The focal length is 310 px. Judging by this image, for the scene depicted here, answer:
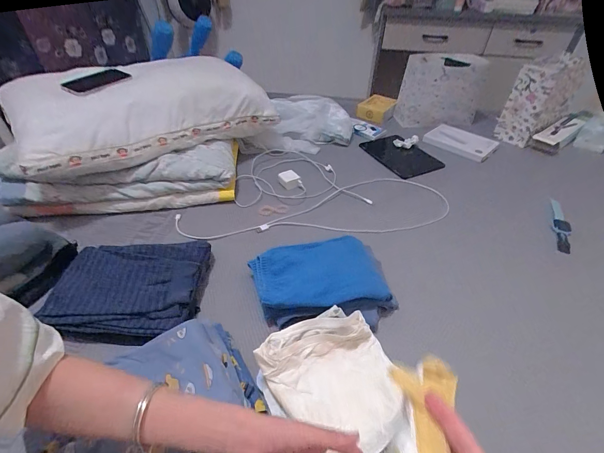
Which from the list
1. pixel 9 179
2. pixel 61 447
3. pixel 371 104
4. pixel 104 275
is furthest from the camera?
pixel 371 104

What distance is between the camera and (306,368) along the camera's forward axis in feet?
1.55

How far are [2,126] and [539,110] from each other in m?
2.33

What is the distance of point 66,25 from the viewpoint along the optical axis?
1.67 meters

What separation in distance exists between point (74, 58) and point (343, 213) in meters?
1.77

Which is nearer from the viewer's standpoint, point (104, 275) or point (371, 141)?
point (104, 275)

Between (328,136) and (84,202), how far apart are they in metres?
0.76

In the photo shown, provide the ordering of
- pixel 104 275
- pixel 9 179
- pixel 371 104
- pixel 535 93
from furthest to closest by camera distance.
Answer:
pixel 371 104
pixel 535 93
pixel 9 179
pixel 104 275

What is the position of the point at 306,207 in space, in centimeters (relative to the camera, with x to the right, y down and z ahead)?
(1.2, -5.3, 84.5)

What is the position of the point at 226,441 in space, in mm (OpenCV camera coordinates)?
(-77, 220, 315)

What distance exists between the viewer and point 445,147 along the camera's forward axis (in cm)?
107.1

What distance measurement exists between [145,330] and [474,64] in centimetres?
124.2

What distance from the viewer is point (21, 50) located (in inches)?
54.84

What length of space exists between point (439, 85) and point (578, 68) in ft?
1.64

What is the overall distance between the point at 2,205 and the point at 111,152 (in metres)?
0.31

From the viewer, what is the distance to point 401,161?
1141mm

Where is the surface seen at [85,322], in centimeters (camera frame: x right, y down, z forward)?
(-37.0, 16.4, 52.4)

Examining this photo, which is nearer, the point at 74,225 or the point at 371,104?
the point at 74,225

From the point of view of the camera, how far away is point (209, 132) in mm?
862

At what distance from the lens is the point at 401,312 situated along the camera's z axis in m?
0.77

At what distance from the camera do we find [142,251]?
0.63 m

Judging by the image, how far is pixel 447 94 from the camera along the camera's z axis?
1.09 metres
